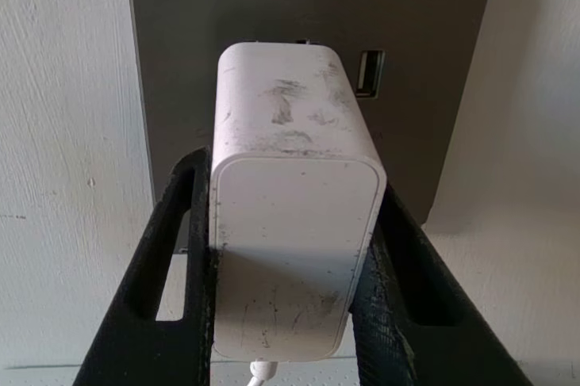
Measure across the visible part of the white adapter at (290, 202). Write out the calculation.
Actual size ≈ 3.0 cm
Endpoints: (209, 200), (379, 205)
Apparent size = √((379 − 209)² + (205 − 200)²) = 170 px
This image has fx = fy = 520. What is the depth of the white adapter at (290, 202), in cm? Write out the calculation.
Distance from the camera = focal length × actual size / apparent size = 520 × 3.0 / 170 = 9.2 cm
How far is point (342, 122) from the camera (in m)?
0.098
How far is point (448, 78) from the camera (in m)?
0.146
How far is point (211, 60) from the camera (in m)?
0.142
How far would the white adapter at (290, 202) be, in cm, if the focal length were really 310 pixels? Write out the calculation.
Distance from the camera = focal length × actual size / apparent size = 310 × 3.0 / 170 = 5.5 cm
